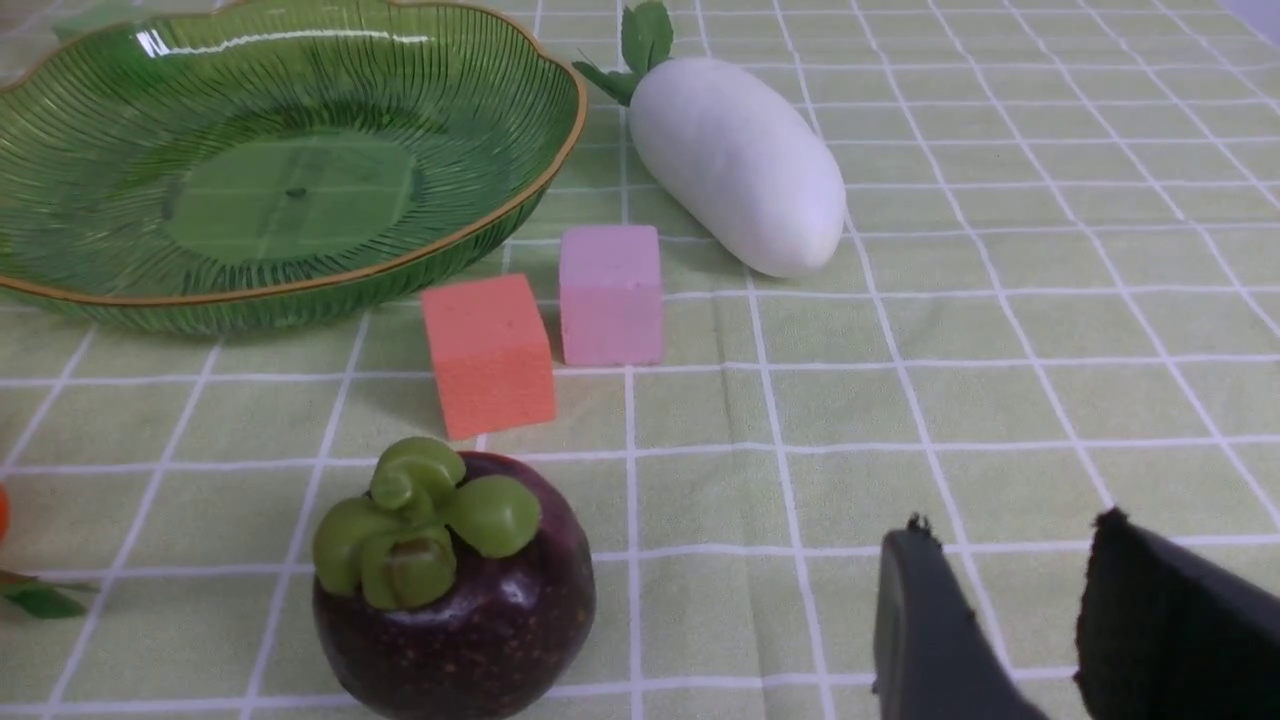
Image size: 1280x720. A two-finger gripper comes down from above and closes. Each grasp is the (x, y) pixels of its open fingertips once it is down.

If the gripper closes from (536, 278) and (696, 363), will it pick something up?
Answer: Yes

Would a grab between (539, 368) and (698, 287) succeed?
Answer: No

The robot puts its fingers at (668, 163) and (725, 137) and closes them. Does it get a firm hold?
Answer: No

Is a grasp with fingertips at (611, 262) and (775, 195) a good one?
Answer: No

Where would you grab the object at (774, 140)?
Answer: [[640, 192], [869, 203]]

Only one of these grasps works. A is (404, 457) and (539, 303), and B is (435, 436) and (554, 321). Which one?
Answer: A

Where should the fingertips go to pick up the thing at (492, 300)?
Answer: [[383, 400], [602, 390]]

